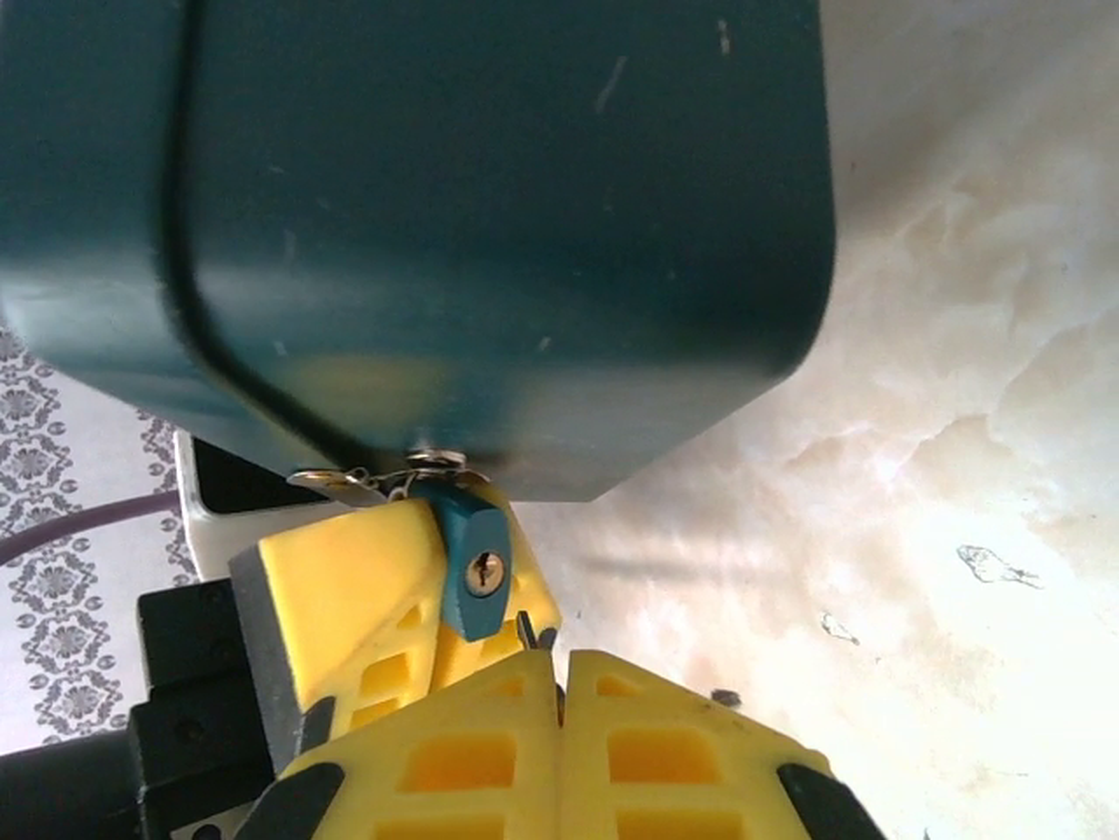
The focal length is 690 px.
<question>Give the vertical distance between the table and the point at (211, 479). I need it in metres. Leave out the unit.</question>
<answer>0.140</answer>
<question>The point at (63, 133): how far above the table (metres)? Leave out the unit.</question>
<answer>0.135</answer>
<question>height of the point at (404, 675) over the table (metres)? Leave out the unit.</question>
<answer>0.110</answer>
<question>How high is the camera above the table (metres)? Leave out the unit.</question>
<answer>0.126</answer>
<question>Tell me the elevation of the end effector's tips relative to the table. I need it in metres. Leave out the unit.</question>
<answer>0.095</answer>
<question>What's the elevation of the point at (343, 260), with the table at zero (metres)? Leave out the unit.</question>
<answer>0.117</answer>
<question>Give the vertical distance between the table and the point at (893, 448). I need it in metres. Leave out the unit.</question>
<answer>0.000</answer>
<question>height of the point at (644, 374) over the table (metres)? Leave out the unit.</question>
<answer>0.091</answer>
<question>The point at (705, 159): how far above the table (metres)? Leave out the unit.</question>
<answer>0.086</answer>
